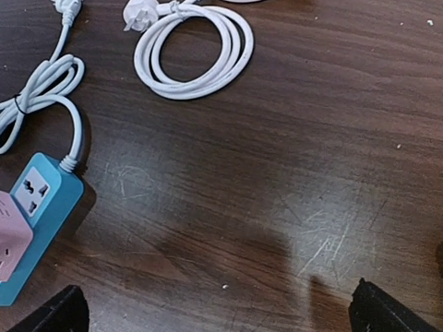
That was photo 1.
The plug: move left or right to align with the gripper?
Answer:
right
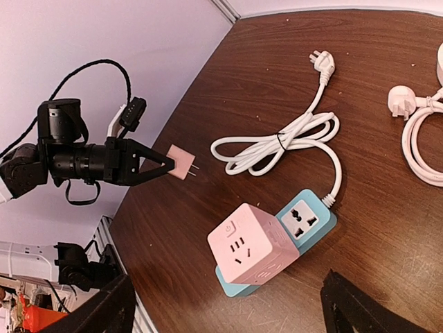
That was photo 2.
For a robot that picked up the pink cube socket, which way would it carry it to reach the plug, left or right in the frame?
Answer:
right
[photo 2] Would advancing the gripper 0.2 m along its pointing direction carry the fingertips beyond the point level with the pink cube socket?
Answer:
yes
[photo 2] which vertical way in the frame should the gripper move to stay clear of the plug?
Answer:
down
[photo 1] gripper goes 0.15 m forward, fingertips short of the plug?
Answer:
yes
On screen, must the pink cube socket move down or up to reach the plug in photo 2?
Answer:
up
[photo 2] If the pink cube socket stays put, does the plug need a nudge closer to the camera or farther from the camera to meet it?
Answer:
closer
